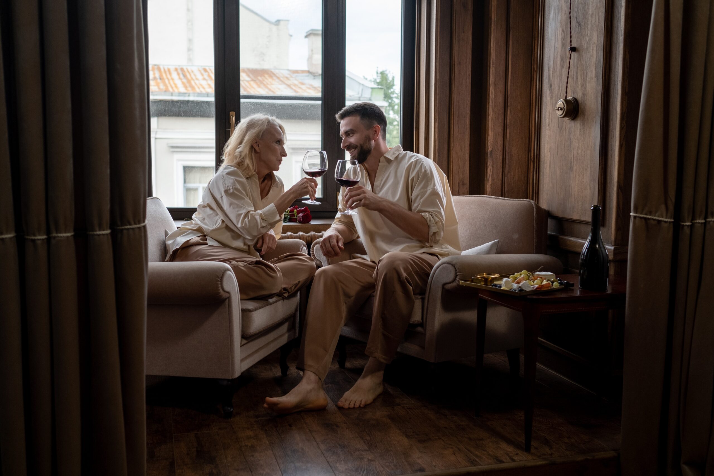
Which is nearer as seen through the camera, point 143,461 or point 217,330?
point 143,461

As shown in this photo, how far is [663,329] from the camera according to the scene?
1704 mm

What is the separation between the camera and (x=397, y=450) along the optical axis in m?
1.93

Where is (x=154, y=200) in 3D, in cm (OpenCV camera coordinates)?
(-95, -17, 277)

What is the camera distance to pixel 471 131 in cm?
345

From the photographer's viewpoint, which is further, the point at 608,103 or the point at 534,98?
the point at 534,98

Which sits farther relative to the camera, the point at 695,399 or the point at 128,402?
the point at 695,399

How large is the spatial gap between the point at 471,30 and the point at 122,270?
2.68m

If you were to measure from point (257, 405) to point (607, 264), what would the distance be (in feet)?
4.68

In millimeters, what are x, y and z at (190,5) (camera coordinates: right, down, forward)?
(-990, -1386, 3516)

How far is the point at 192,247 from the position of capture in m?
2.57

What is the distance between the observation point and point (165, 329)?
2201 millimetres

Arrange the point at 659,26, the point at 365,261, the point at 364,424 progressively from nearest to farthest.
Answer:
the point at 659,26 → the point at 364,424 → the point at 365,261

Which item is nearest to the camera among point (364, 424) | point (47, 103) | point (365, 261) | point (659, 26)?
point (47, 103)

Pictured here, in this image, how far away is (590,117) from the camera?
251 cm

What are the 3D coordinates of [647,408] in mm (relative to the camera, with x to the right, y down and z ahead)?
(851, 498, 1730)

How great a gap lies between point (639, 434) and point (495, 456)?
0.43 metres

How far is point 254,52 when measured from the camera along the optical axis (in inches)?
143

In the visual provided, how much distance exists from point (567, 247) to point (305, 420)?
1.40 m

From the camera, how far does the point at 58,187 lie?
1235mm

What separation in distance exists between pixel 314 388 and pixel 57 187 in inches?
52.1

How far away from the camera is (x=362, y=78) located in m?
3.78

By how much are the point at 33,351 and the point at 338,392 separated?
1.45 metres
